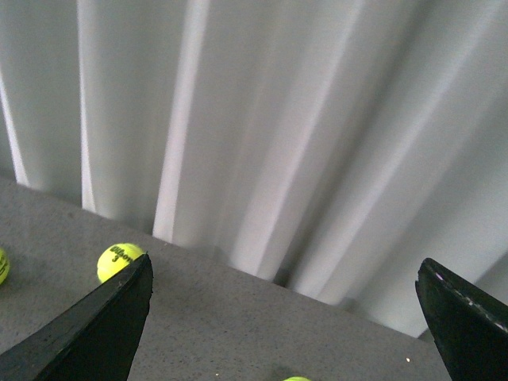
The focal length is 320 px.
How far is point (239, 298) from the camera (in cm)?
54.5
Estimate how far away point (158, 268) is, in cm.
54.9
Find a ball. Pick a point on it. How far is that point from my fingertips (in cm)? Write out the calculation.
Where the fingertips would meet: at (279, 265), depth ~ 10.0 cm
Ball: at (121, 254), depth ~ 47.1 cm
Ahead = object depth - fingertip depth = 47.1 - 10.0 = 37.1 cm
Right of the fingertips ~ -20.7 cm
Down from the fingertips ~ 6.7 cm
Straight-line distance = sqrt(ahead**2 + right**2 + down**2) = sqrt(37.1**2 + (-20.7)**2 + 6.7**2) = 43.0 cm
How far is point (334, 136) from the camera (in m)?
0.421
